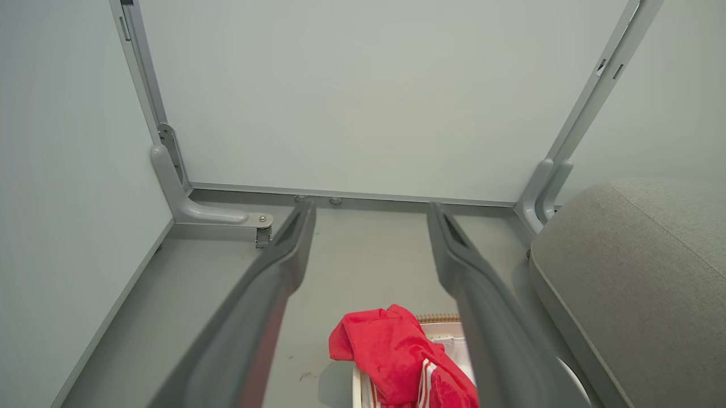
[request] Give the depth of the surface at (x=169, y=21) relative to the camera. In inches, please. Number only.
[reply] 19.5
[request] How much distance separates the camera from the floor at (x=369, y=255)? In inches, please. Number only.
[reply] 26.0
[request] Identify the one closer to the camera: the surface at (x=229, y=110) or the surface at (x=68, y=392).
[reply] surface at (x=68, y=392)
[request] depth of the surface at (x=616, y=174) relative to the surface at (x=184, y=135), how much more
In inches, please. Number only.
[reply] 5.3
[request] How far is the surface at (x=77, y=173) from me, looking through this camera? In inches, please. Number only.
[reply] 13.8
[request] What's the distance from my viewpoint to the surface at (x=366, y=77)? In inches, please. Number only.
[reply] 23.3
